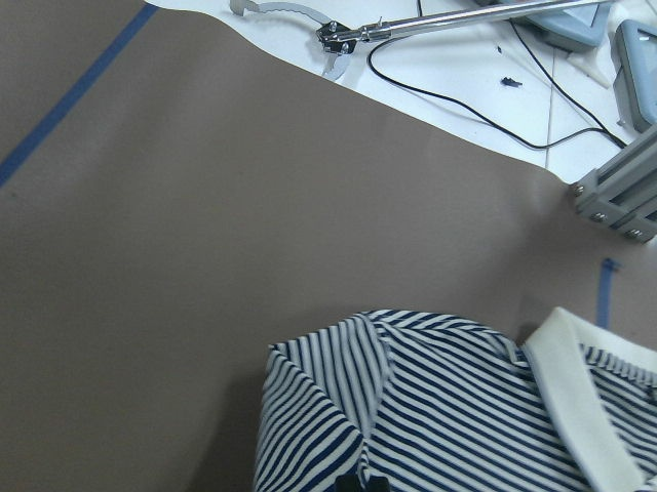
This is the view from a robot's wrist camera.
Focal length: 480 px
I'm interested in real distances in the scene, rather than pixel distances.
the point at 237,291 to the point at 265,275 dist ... 20 millimetres
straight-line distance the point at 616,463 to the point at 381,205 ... 217 millimetres
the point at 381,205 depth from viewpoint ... 337 millimetres
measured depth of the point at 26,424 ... 223 millimetres
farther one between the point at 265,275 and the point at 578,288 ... the point at 578,288
